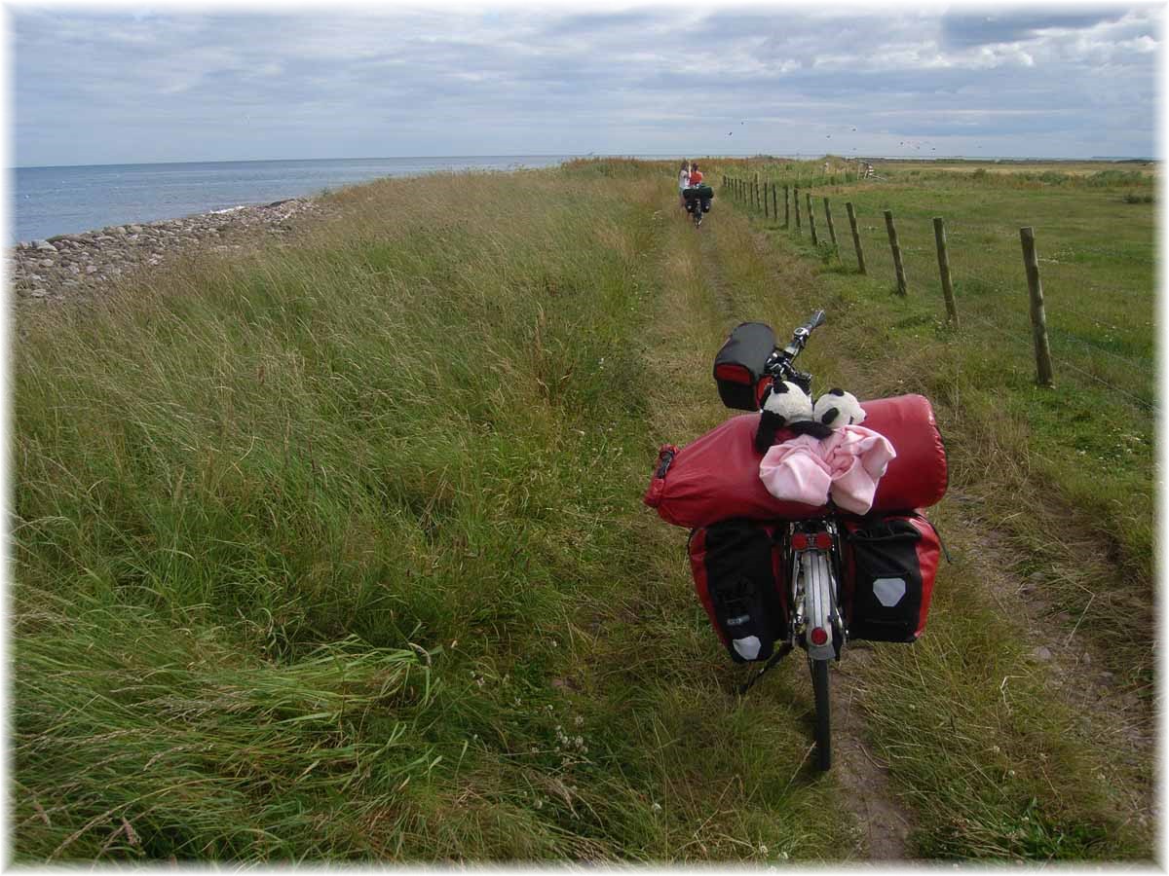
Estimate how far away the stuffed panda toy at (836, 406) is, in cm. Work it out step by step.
Endpoints: (813, 412), (865, 412)
Physical span ≈ 16.9 cm
Span in the image = 865 - 813 = 52 px
Focal length ≈ 790 px
Depth = focal length · physical span / span in the image = 790 · 16.9 / 52 = 256.7 cm
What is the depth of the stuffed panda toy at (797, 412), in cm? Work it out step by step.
Endpoints: (755, 433), (831, 433)
Physical span ≈ 24.8 cm
Span in the image = 831 - 755 = 76 px
Depth = focal length · physical span / span in the image = 790 · 24.8 / 76 = 257.8 cm
